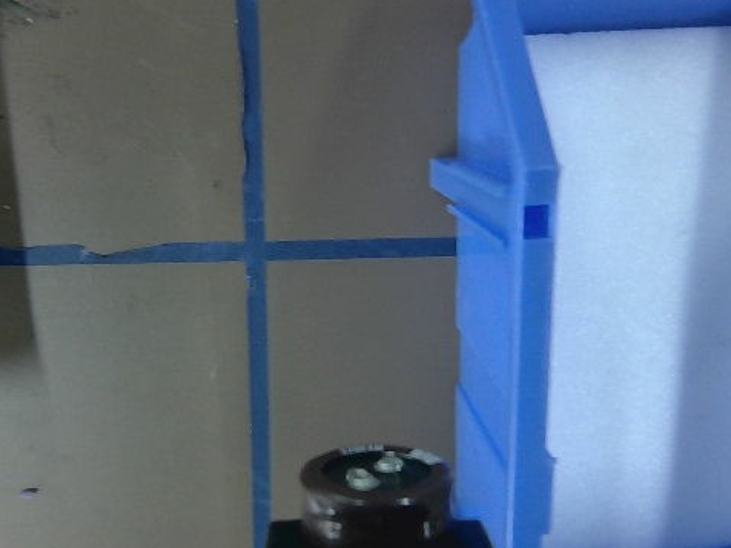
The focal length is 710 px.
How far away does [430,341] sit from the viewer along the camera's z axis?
14.37 inches

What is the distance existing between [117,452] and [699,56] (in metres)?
0.342

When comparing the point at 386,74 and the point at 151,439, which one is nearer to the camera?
the point at 386,74

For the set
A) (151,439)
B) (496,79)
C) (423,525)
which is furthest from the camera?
(151,439)

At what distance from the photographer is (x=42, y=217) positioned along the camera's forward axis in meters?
0.329

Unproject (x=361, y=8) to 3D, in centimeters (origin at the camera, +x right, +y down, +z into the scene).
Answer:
(-0.2, -11.9, 32.1)

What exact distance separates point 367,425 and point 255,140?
0.518ft

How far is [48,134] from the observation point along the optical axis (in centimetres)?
32.0

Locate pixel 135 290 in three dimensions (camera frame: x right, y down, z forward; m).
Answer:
(-0.113, 0.008, 0.343)

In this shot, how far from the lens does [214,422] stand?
36.5cm

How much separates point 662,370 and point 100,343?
284mm

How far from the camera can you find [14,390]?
0.349 m

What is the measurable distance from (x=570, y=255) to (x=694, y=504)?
0.160m

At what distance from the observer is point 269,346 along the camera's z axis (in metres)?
0.357

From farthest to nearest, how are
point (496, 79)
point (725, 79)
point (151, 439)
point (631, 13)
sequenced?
point (151, 439), point (725, 79), point (631, 13), point (496, 79)

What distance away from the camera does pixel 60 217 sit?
330 millimetres

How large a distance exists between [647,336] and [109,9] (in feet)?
0.978

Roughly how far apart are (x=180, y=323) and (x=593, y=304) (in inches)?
8.06

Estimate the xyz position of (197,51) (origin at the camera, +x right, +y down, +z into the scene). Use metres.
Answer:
(-0.076, -0.100, 0.318)

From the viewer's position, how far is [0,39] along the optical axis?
30.8cm

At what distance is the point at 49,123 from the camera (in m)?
0.319

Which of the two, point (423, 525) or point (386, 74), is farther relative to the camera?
point (386, 74)

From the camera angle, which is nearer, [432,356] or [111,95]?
[111,95]
